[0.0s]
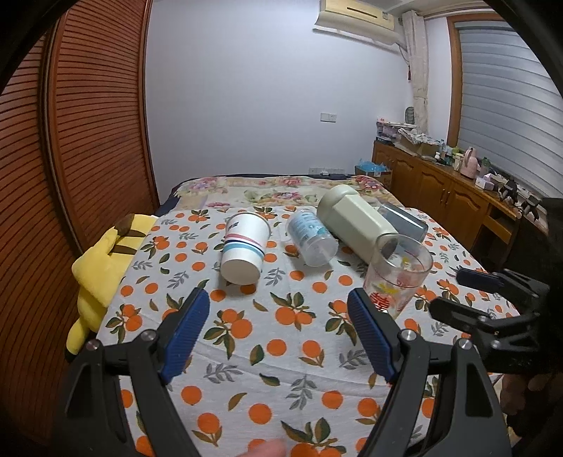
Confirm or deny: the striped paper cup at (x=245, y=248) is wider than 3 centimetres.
yes

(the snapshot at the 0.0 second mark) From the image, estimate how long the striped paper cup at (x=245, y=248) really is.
10.3 centimetres

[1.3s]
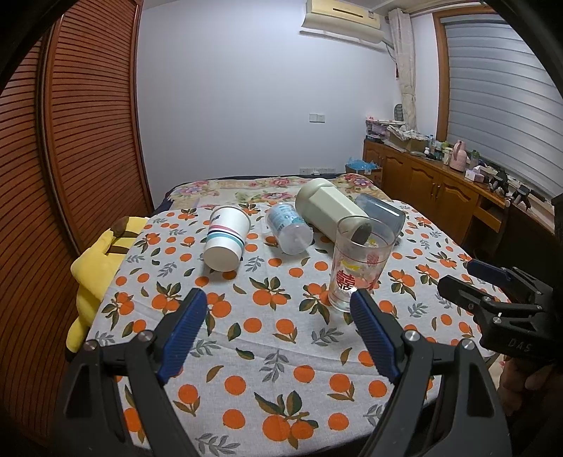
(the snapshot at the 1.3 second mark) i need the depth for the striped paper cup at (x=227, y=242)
28.9 centimetres

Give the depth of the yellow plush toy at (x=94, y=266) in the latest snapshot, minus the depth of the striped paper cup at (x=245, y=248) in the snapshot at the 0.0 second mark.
10.7 centimetres

